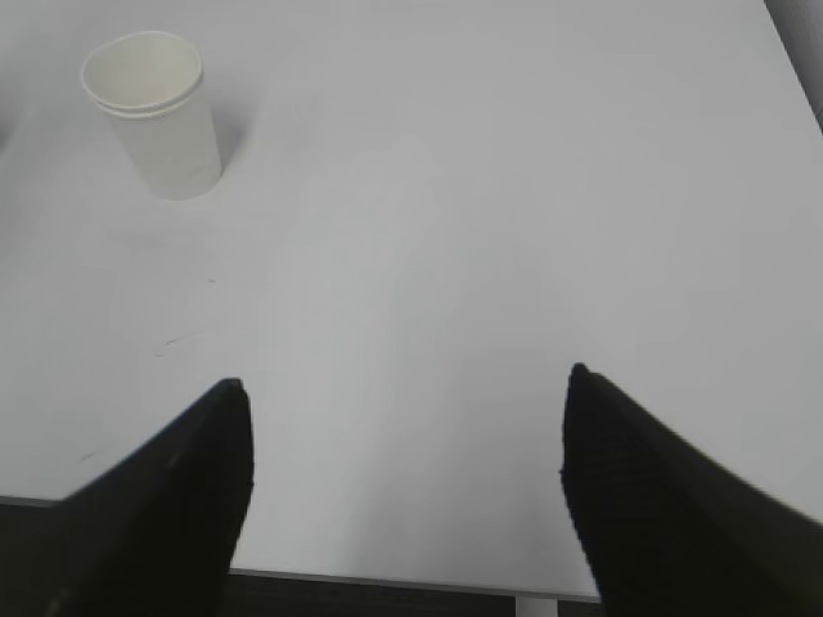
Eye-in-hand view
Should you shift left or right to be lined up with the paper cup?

Going by the photo, left.

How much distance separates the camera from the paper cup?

It's about 16.4 inches away.

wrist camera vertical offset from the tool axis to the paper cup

You need 1.0 inches up.

